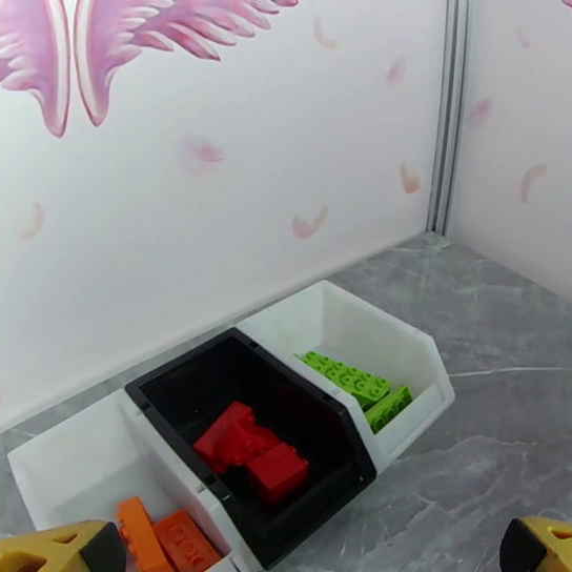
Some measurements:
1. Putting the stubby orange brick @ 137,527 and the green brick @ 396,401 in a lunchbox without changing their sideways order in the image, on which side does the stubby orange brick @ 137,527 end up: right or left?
Left.
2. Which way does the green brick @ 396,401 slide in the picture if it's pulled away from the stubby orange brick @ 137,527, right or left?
Right.
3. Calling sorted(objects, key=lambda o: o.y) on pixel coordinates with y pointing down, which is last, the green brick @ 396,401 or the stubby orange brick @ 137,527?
The stubby orange brick.
